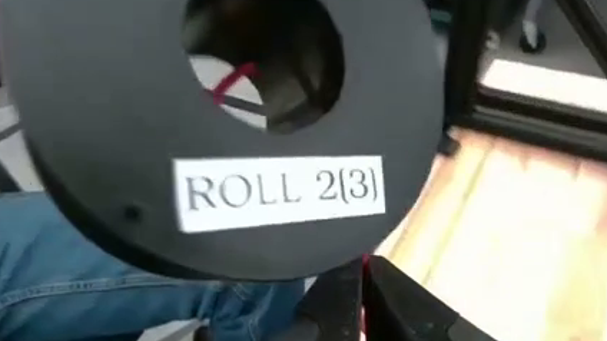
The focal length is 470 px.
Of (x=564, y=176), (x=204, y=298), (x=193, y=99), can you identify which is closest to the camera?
(x=193, y=99)

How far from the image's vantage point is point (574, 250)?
39.0 centimetres

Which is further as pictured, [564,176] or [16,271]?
[16,271]

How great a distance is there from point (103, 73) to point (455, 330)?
60mm

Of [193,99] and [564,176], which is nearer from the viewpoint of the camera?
[193,99]

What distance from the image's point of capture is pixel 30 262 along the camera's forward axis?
0.59 m

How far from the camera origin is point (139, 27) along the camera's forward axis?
61 millimetres

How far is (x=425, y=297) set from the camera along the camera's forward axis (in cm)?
8.0

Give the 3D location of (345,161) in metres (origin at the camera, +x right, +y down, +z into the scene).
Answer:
(0.007, -0.001, 0.073)

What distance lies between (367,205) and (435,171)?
1.410 feet

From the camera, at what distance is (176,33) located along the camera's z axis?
6.4 cm

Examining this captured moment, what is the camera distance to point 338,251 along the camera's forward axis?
71 millimetres

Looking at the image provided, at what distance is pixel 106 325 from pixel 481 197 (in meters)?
0.48

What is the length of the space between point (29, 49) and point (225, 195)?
0.03 metres

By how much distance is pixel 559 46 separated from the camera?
226.2cm

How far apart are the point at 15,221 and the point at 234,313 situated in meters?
0.33

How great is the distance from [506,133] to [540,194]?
0.09 m

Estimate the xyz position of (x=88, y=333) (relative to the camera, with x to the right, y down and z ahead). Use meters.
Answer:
(-0.281, 0.213, 0.603)

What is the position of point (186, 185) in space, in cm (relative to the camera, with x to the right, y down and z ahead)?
(-1.5, 0.2, 6.1)

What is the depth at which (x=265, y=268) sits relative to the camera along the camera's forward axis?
0.06 m

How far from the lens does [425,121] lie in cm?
8.4

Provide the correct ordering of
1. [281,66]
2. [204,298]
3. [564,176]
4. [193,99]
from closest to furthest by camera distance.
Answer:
[193,99] < [281,66] < [564,176] < [204,298]

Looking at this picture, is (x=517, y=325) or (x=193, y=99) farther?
(x=517, y=325)
